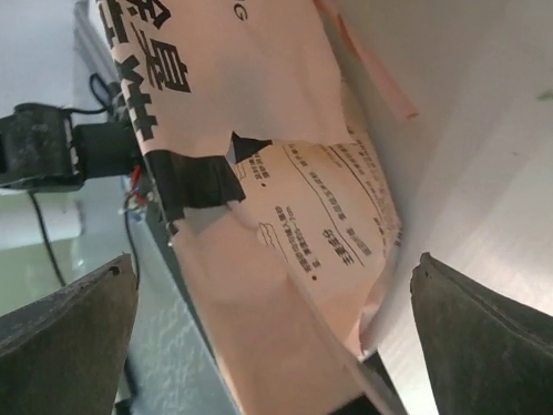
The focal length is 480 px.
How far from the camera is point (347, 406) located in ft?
0.434

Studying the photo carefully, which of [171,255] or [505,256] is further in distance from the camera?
[171,255]

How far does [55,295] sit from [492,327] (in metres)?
0.094

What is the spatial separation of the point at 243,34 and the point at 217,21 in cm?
1.2

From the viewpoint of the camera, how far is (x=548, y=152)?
0.184 m

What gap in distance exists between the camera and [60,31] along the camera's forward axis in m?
0.743

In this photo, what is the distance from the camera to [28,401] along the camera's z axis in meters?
0.083

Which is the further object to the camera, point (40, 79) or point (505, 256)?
point (40, 79)

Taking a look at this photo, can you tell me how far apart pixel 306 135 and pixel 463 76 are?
0.075 m

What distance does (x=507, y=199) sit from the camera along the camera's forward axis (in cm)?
20.0

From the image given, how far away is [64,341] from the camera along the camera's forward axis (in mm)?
97

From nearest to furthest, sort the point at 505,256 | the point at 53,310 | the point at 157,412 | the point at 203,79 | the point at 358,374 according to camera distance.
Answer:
the point at 53,310 → the point at 358,374 → the point at 203,79 → the point at 505,256 → the point at 157,412

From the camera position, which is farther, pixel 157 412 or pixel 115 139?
pixel 157 412

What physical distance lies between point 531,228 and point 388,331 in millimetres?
106

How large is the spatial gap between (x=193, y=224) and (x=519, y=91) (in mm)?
141

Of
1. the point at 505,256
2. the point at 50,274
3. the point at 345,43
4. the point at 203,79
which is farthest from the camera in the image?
the point at 50,274

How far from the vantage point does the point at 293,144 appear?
203 millimetres

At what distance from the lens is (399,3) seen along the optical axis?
23.1 centimetres

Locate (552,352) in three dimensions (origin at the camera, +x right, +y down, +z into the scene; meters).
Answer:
(0.045, 0.024, 0.078)

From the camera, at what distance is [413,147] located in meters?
0.237

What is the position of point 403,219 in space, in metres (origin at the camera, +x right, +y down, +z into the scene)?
(0.066, 0.006, 0.249)

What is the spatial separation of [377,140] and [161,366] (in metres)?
0.486

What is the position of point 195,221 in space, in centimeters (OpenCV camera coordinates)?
(-2.4, 0.4, 14.1)
